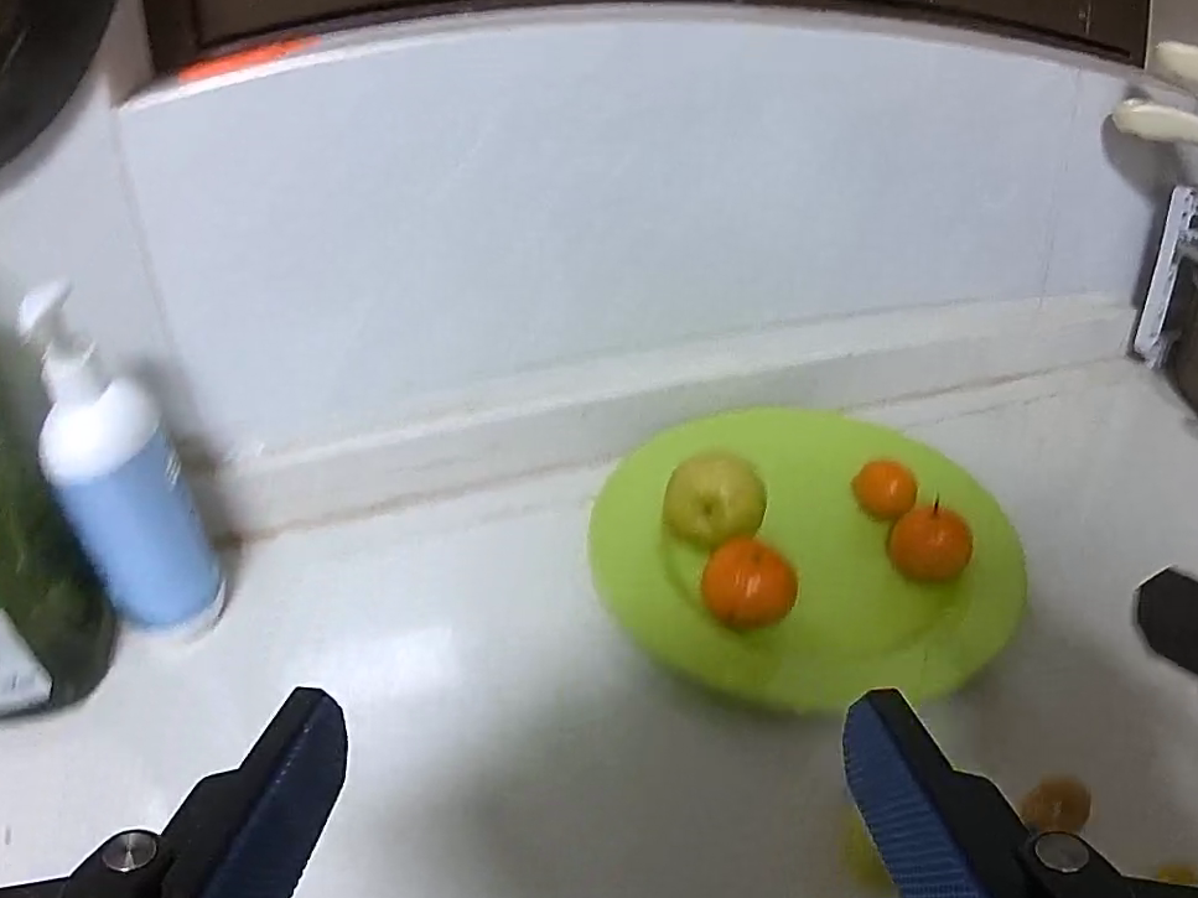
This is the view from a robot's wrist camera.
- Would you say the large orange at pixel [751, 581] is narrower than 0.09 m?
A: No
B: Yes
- B: Yes
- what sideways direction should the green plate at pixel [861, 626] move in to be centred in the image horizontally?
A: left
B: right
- A: left
